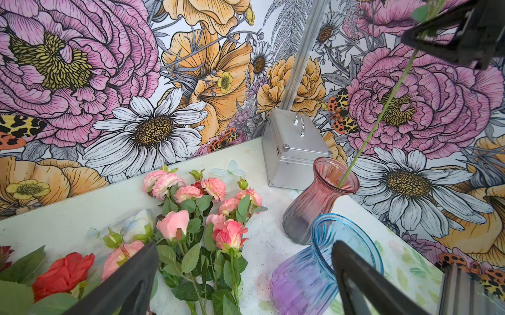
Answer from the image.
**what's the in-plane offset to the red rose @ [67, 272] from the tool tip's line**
30.3 centimeters to the left, 21.7 centimeters down.

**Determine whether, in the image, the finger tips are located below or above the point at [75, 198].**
Below.

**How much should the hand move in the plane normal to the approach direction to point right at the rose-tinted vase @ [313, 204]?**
15.5 centimeters to the right, 20.0 centimeters down.

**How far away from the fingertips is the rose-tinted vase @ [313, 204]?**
36.1 centimeters.

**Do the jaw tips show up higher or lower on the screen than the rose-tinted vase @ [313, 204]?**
Lower.

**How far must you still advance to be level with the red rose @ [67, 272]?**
11.8 centimeters.

